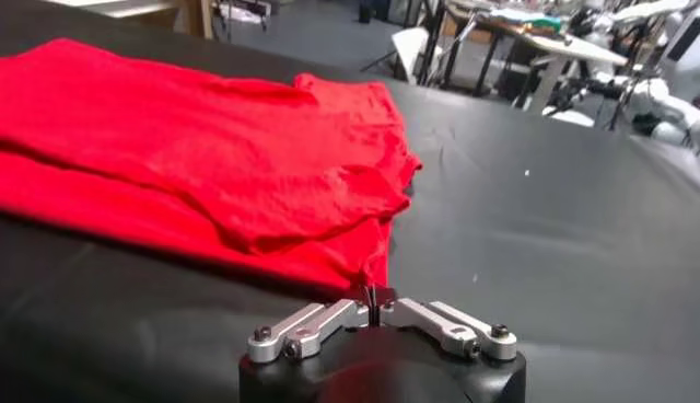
**Question:** Is pixel x=377, y=123 or is the shirt seen at x=220, y=153 the farther one from the camera?
**Answer:** pixel x=377, y=123

**Question:** Quick one: depth of pixel x=242, y=49? Answer in meters.
**Answer:** 0.642

**Question:** Which is closer: pixel x=308, y=197, pixel x=127, y=388?
**Answer:** pixel x=127, y=388

**Question:** Report the depth value at pixel x=499, y=15. Answer in meters.
**Answer:** 1.693

**Question:** Need depth of pixel x=653, y=101 from the camera. Answer in meters.
**Answer:** 1.247

**Question:** What's the camera's distance to pixel x=366, y=44? Answer in meters.
**Answer:** 4.333

